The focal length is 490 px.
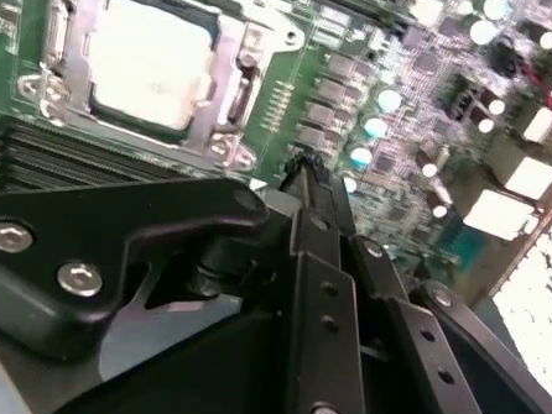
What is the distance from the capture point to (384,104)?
0.20m

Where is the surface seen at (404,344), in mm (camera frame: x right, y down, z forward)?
(24, 26, 91)

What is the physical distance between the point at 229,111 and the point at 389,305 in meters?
0.13

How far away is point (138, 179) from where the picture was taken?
225mm

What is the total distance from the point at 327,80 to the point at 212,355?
0.467 ft

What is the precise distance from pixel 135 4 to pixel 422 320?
15.1cm

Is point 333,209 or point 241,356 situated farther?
point 333,209

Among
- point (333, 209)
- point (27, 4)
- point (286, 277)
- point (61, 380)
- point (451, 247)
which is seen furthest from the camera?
point (451, 247)

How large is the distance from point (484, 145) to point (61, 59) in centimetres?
17.9

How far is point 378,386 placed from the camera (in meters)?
0.09

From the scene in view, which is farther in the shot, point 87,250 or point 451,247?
point 451,247

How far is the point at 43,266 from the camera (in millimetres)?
72

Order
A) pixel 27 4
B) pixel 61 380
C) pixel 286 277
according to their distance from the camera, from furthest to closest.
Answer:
pixel 27 4 → pixel 286 277 → pixel 61 380

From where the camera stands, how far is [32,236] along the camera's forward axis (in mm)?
76

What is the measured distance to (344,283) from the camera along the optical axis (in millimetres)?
99

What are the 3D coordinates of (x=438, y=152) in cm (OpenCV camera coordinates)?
(7.1, -2.4, 21.5)

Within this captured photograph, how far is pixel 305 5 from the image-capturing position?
0.19 metres

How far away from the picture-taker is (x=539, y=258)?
19.0cm

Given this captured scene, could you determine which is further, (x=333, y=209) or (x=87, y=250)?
(x=333, y=209)

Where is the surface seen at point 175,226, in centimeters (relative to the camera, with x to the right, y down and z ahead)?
(-2.0, 0.4, 9.6)

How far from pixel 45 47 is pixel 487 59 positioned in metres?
0.17

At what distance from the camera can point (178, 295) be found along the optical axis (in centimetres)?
10.8

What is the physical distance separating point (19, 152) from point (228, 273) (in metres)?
0.15
